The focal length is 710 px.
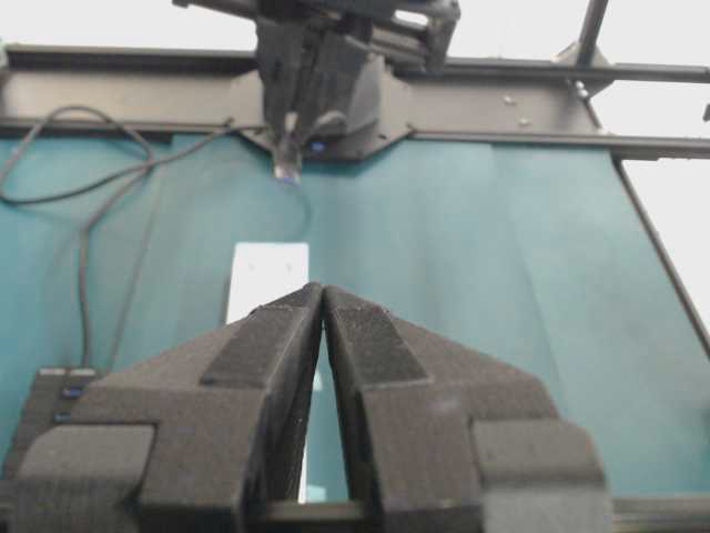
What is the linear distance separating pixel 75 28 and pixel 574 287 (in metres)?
0.709

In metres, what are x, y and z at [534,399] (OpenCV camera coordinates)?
(0.021, 0.015, 0.078)

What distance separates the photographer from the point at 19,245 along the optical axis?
613 millimetres

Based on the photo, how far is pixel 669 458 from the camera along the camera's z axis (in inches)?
19.21

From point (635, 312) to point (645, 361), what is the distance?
53 mm

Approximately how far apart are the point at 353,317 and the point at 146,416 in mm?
51

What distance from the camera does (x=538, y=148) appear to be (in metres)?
0.762

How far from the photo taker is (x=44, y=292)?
1.886 ft

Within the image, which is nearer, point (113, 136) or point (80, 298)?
point (80, 298)

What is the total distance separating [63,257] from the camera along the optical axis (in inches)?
23.86

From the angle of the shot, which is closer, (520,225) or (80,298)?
(80,298)

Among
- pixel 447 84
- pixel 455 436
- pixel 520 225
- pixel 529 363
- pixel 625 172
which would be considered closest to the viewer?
pixel 455 436

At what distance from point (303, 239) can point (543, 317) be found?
0.710 feet

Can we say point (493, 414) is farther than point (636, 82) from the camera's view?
No

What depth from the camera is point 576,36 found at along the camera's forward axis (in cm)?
91.0

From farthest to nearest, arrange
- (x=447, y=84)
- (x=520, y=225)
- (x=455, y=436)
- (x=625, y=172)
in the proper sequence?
(x=447, y=84), (x=625, y=172), (x=520, y=225), (x=455, y=436)

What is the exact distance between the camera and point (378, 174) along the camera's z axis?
707mm

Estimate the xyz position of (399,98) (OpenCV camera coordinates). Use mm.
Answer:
(65, -182, 782)

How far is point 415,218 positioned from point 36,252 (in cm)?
33.9

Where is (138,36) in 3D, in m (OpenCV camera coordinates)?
(-0.265, -0.295, 0.919)

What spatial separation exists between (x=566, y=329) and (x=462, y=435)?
530 millimetres

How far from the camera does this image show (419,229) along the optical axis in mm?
651

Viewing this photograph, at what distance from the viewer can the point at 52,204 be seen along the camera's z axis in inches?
25.75
